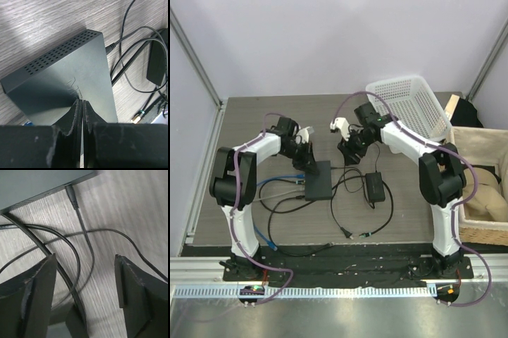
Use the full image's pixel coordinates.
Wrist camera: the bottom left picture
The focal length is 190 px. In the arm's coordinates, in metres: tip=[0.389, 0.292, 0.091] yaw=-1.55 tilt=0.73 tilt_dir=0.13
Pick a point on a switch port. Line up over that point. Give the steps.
Switch port: pixel (69, 185)
Going straight down, the gripper lands at: (91, 247)
Error right in the picture ≈ -0.024 m
Error up in the picture ≈ 0.064 m
Picture right, in the arm's axes = (cos(yaw), sin(yaw)) = (cos(-1.55), sin(-1.55)) = (0.021, -1.000)
Picture up, in the arm's axes = (-sin(yaw), cos(yaw)) = (1.000, 0.021)
Move = error right × picture right + error up × picture up = -0.024 × (0.021, -1.000) + 0.064 × (1.000, 0.021) = (0.063, 0.025) m
Goal = tip + move = (0.389, 0.292) + (0.063, 0.025) = (0.452, 0.317) m
Distance to move = √(0.063² + 0.025²) = 0.068 m
Already lined up (within 0.02 m)? 0.068 ≥ 0.02, so no
